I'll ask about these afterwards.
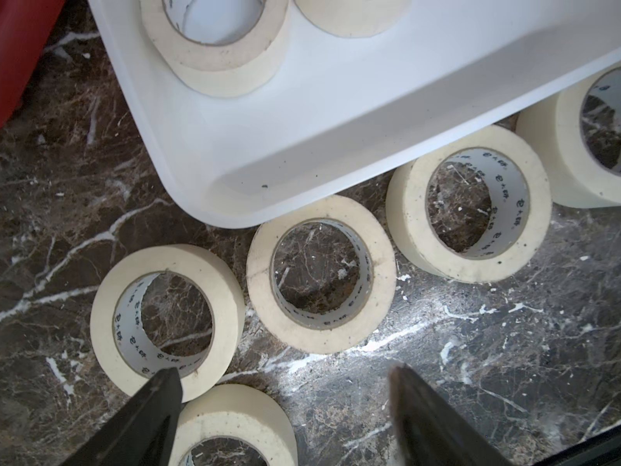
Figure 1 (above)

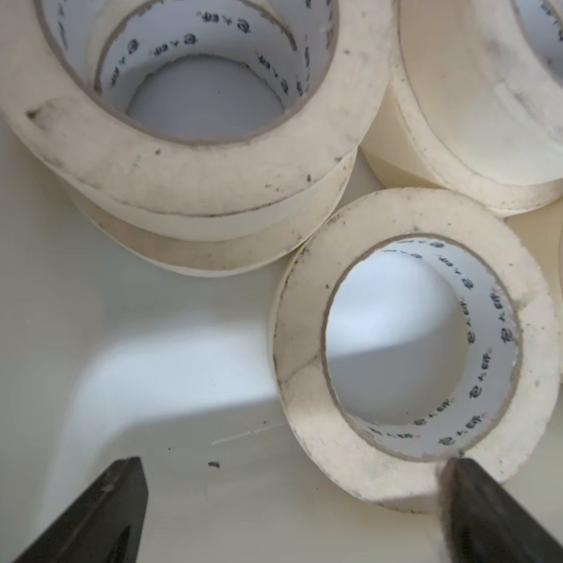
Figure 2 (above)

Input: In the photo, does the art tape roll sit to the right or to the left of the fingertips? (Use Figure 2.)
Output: right
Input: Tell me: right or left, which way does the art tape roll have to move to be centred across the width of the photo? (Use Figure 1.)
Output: right
